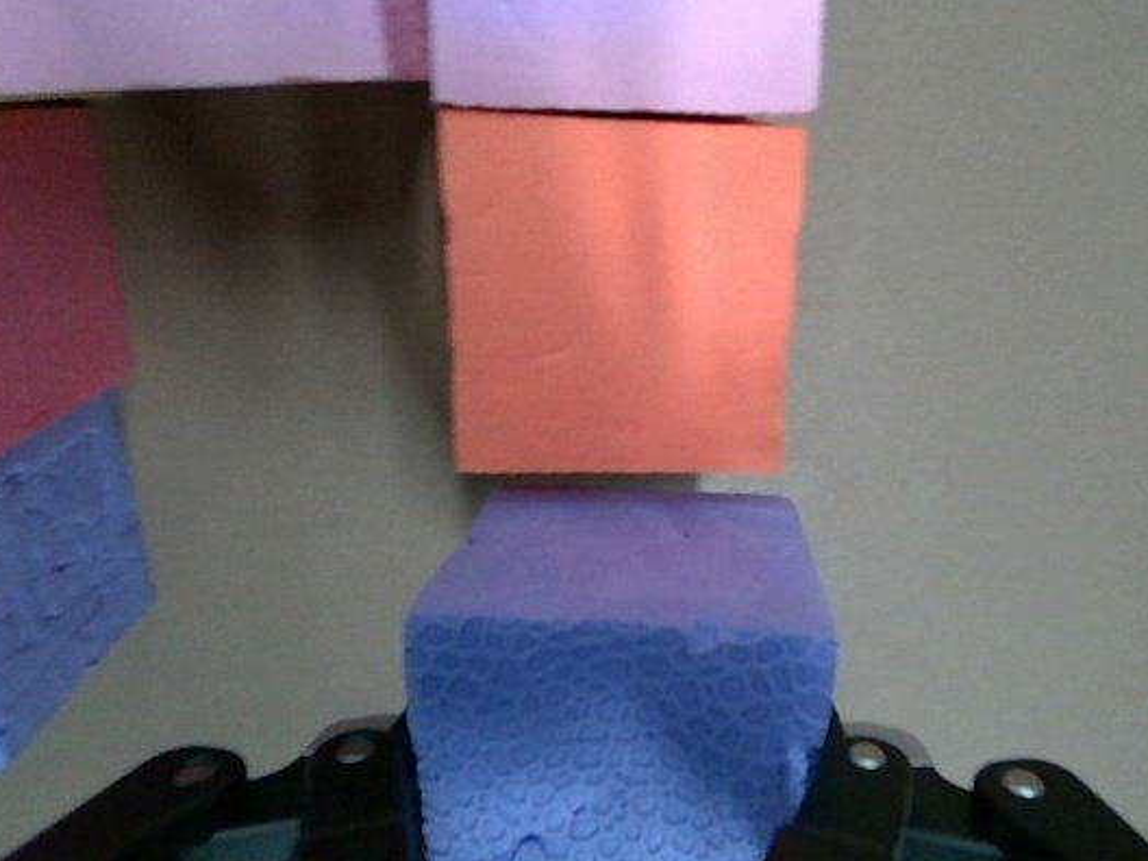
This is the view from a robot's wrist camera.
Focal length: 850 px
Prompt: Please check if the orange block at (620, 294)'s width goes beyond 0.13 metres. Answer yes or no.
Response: no

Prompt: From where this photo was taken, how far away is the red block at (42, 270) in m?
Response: 0.162 metres

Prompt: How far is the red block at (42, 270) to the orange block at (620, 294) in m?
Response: 0.116 metres

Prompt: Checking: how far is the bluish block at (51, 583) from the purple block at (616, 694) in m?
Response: 0.139 metres

